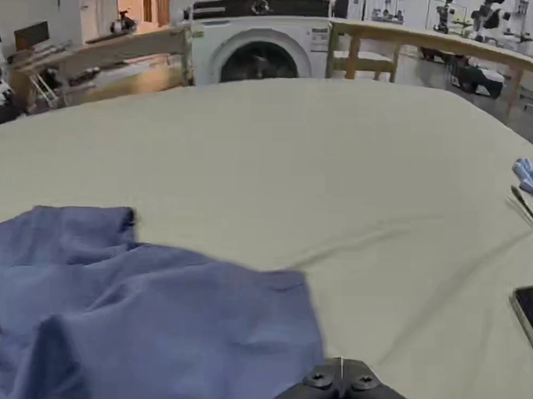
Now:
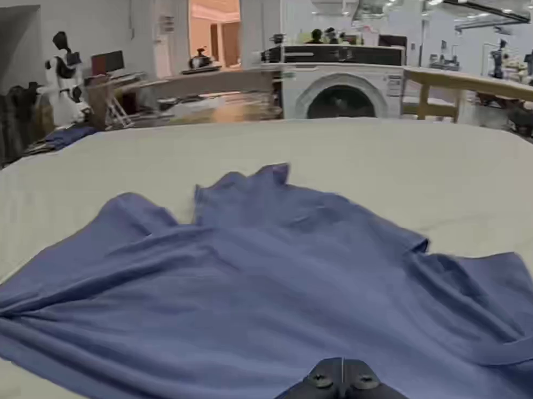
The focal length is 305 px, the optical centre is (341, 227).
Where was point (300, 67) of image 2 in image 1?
[211, 24]
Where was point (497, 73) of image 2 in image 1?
[442, 28]
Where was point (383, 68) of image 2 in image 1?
[305, 21]
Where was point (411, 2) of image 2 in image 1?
out of view
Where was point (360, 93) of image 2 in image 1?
[280, 49]
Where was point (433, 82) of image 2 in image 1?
[369, 35]
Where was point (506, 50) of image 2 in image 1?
[453, 5]
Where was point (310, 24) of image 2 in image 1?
out of view
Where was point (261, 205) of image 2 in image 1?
[78, 241]
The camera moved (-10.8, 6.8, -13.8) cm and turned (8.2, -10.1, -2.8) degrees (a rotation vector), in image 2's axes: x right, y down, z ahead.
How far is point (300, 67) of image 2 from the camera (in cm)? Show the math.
In image 1: (211, 24)
Lens distortion: too large to triangulate
Depth by eye ≈ 130.1 cm
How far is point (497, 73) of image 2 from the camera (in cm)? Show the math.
In image 1: (442, 28)
Lens distortion: too large to triangulate
Depth by eye ≈ 535.1 cm
